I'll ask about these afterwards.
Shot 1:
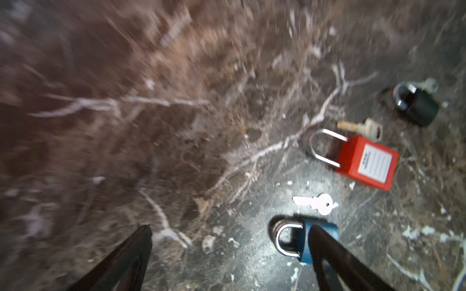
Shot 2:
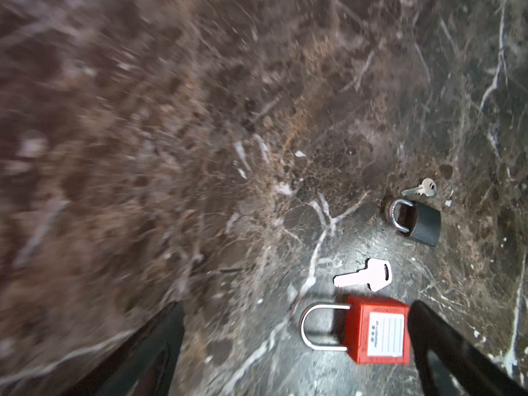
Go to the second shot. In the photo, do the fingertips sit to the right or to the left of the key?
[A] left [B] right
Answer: A
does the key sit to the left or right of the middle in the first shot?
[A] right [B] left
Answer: A
